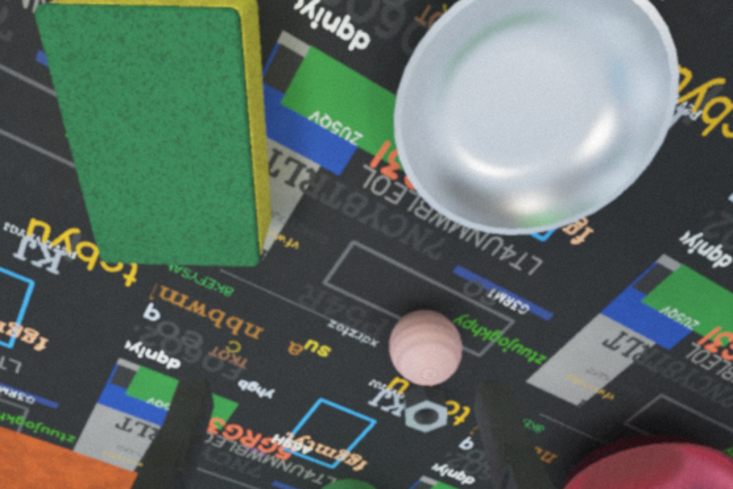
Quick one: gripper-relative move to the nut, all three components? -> right: 1.9 inches, down: 5.7 inches, forward: 4.5 inches
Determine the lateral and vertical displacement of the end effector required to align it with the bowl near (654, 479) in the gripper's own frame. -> right: 8.6 inches, down: 9.2 inches
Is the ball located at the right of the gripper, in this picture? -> yes
